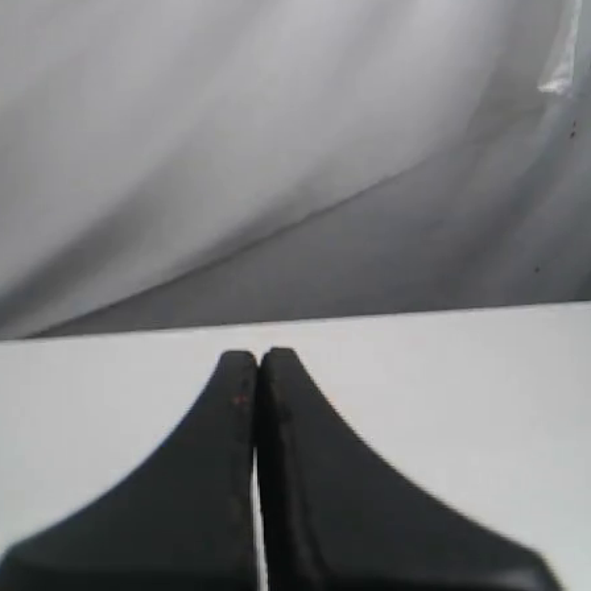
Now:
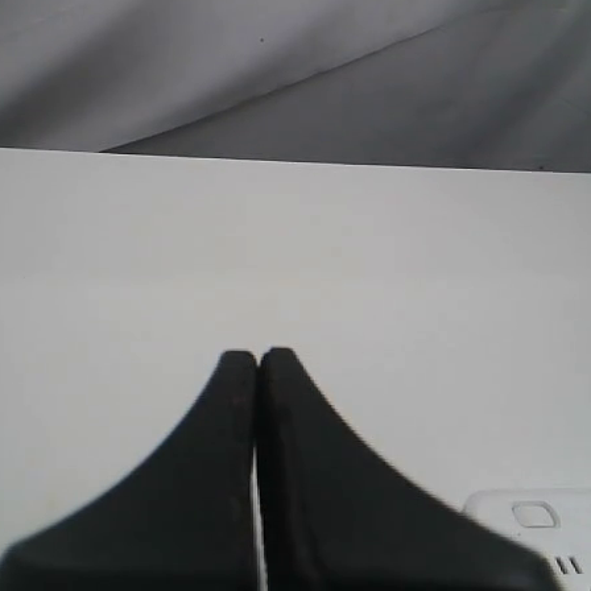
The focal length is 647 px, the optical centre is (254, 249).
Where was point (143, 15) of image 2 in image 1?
[147, 185]
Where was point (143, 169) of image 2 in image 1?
[156, 352]
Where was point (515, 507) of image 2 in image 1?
out of view
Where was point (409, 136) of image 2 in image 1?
[404, 258]
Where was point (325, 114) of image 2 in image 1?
[322, 247]
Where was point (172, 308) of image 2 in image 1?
hidden
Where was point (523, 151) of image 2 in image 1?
[515, 259]
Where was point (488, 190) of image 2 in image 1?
[477, 343]
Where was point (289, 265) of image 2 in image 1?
hidden
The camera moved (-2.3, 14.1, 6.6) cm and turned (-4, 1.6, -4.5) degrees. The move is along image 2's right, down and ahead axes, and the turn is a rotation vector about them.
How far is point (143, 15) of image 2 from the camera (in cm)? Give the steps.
Same point in image 1: (147, 185)
Lens distortion: small
Corrected for the turn = (147, 185) rotated by (4, -1.6, 4.5) degrees = (134, 130)
Parallax in y = 130 - 15 = 115 px
Pixels from centre = 130 - 249 = -119 px
Depth = (focal length × move down - pixels from centre × move ahead) / parallax = (647 × 14.1 - (-119) × 6.6) / 115 = (9122.7 - (-785.4)) / 115 = 9908.1 / 115 = 86.2 cm
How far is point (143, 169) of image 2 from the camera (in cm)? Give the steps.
Same point in image 1: (156, 352)
Lens distortion: small
Corrected for the turn = (156, 352) rotated by (4, -1.6, 4.5) degrees = (132, 298)
Parallax in y = 298 - 169 = 129 px
Pixels from centre = 298 - 249 = 49 px
Depth = (focal length × move down - pixels from centre × move ahead) / parallax = (647 × 14.1 - 49 × 6.6) / 129 = (9122.7 - 323.4) / 129 = 8799.3 / 129 = 68.2 cm
